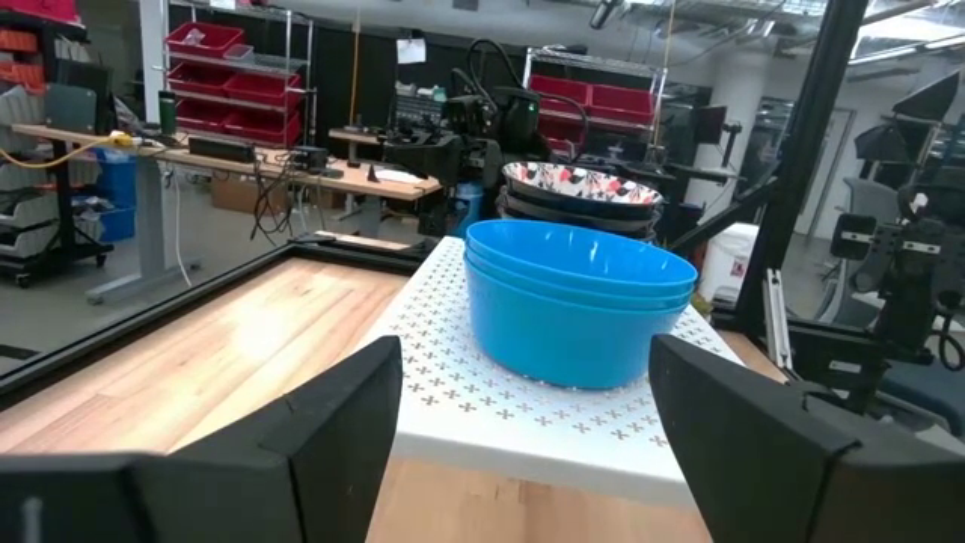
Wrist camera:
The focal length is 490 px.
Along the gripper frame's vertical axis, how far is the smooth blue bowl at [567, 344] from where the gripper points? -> 5.0 cm down
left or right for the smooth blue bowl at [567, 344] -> right
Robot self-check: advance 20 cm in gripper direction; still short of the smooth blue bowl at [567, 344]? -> no
